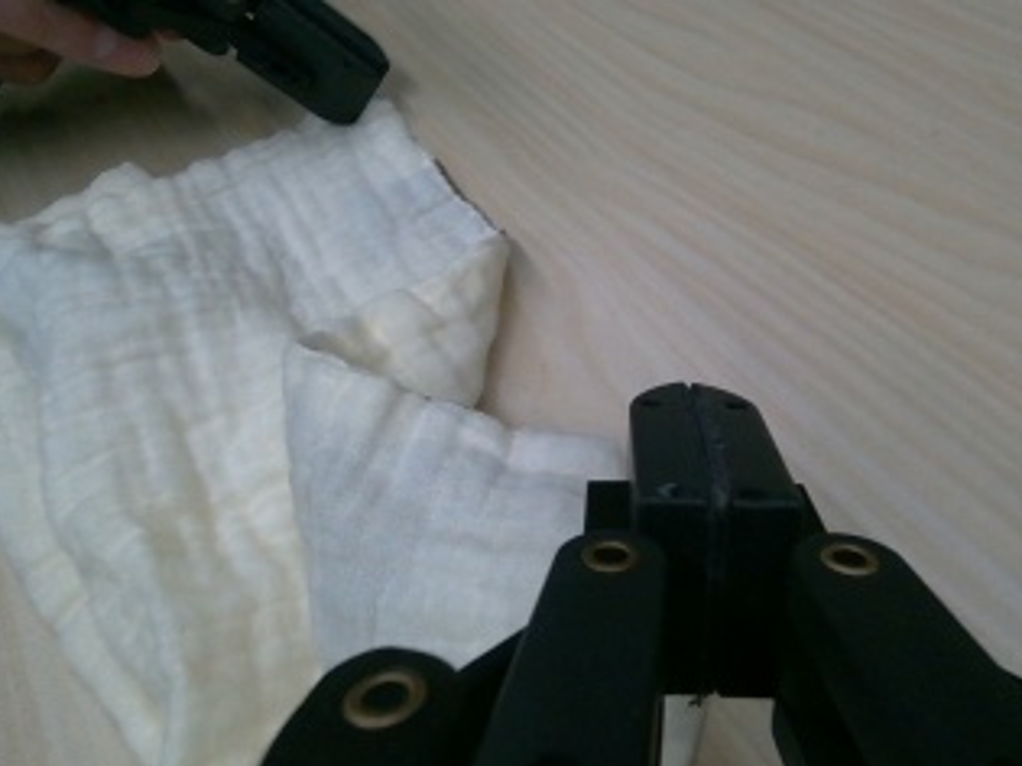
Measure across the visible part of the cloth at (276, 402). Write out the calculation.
Actual size ≈ 14.5 cm
Opposite edges: (1, 546), (501, 285)
Size in pixels = sqrt((501 - 1)^2 + (546 - 285)^2) = 564 px
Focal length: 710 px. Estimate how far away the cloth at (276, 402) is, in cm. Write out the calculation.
Distance = focal length * actual size / size in pixels = 710 * 14.5 / 564 = 18.3 cm
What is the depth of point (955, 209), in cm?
20.8
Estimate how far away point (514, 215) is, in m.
0.224
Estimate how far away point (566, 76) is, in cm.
25.9
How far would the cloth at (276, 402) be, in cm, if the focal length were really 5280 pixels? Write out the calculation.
Distance = focal length * actual size / size in pixels = 5280 * 14.5 / 564 = 135.7 cm
